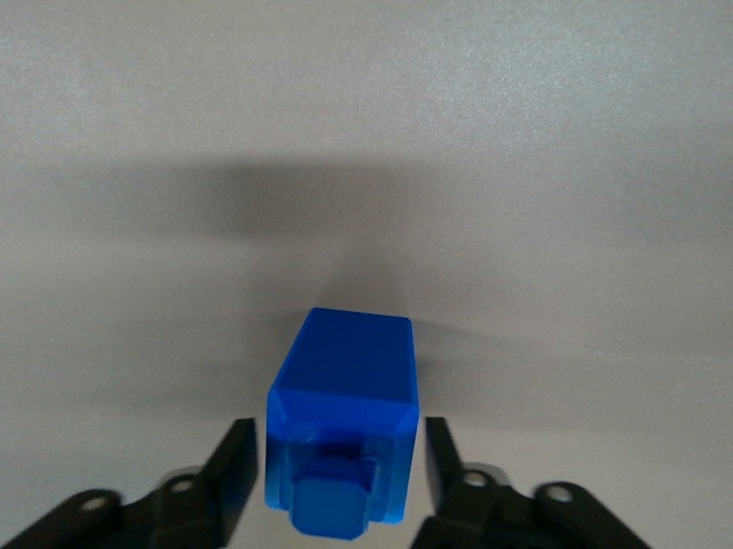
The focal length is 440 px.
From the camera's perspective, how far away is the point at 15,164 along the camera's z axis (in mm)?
181

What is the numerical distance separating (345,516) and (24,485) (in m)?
0.209

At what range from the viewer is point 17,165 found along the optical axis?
0.181 metres

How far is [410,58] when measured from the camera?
162 mm

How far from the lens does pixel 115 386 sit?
0.686 feet

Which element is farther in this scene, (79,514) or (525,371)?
(525,371)

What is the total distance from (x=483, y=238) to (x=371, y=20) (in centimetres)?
9.3

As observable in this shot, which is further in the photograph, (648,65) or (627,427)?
(627,427)

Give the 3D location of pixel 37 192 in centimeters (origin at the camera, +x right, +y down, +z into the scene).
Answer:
(-14.1, -3.5, 18.4)

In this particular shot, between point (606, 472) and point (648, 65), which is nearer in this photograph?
point (648, 65)

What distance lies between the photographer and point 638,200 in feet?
0.567

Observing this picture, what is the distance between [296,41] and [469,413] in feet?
0.566

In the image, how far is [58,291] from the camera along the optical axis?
0.196m

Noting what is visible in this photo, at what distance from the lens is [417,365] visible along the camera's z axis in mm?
198

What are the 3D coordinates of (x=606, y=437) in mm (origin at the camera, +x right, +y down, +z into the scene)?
(109, 76, 204)

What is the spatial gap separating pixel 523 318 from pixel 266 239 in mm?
115

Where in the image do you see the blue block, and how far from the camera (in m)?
(343, 436), 0.128 m

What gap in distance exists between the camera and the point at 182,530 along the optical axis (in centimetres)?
8.4
